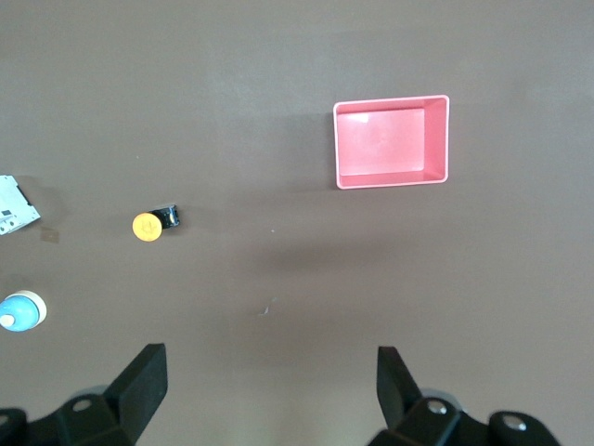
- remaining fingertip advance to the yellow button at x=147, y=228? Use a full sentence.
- In the gripper's forward direction, the gap from the tips to the yellow button at x=147, y=228 measures 32.0 centimetres.
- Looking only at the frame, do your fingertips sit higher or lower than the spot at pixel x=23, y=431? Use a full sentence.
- In the frame, the fingertips appear higher than the spot at pixel x=23, y=431.
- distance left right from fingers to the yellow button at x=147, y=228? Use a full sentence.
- The lateral move that lines the hand up with the yellow button at x=147, y=228 is 18.9 centimetres left.
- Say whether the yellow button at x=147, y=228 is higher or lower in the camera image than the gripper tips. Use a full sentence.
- The yellow button at x=147, y=228 is higher in the camera image.
